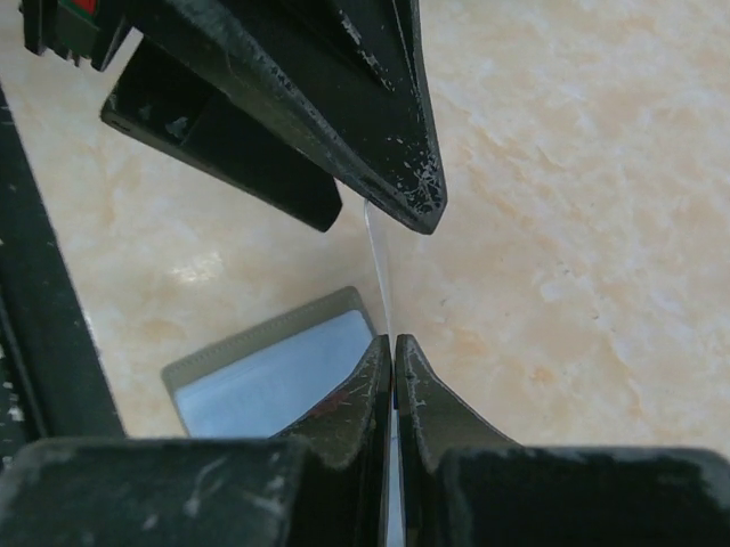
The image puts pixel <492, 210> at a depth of 322 mm.
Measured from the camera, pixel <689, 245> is 332 mm away.
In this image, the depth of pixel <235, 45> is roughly 84 mm.
